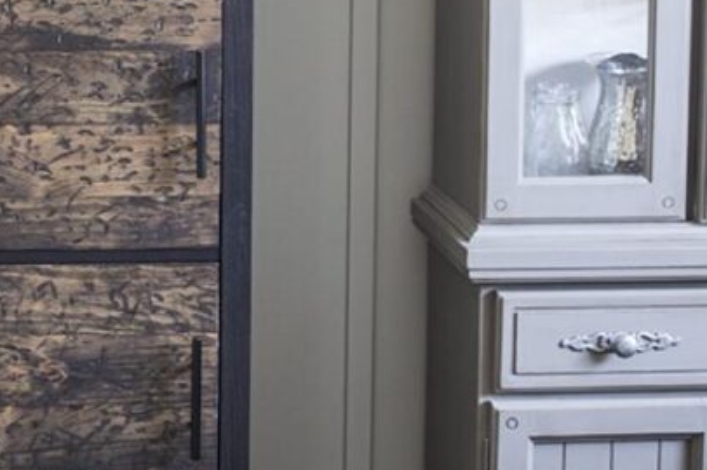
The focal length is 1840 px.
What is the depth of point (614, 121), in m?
2.645
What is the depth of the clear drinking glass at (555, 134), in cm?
264.1
